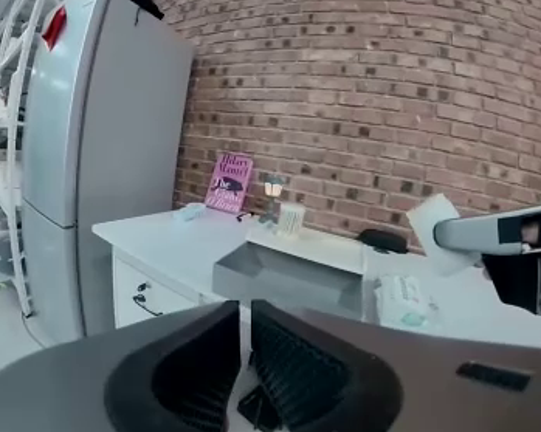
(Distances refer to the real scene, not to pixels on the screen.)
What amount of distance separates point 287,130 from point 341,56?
0.372 metres

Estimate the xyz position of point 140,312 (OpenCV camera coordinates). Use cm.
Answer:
(-35.4, 27.7, 57.6)

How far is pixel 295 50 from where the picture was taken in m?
0.835

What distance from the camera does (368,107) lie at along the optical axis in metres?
0.791

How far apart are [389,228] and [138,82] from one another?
1.078 metres

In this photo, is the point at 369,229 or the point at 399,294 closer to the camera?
the point at 399,294

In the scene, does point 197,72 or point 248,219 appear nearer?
point 248,219

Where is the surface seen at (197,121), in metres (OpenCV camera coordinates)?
(-0.348, -0.457, 1.033)

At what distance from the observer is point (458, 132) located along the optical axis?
0.702 metres

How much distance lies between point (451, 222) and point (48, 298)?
126.7 cm

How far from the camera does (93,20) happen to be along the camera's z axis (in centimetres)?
44.3

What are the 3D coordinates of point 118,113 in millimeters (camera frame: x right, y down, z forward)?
(-521, -348, 657)

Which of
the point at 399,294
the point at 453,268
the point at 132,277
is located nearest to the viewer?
the point at 453,268

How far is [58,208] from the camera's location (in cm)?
57.6

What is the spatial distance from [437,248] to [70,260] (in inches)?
36.93

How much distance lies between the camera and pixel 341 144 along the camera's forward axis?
0.847 m

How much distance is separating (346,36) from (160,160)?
0.935 metres

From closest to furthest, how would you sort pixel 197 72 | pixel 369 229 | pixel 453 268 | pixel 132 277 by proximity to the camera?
pixel 453 268, pixel 132 277, pixel 369 229, pixel 197 72

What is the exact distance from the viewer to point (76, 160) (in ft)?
1.862

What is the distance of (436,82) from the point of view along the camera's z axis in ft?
2.273

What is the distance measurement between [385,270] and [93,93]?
102.2cm

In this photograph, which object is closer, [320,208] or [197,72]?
[320,208]

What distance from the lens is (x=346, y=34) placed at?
2.492ft
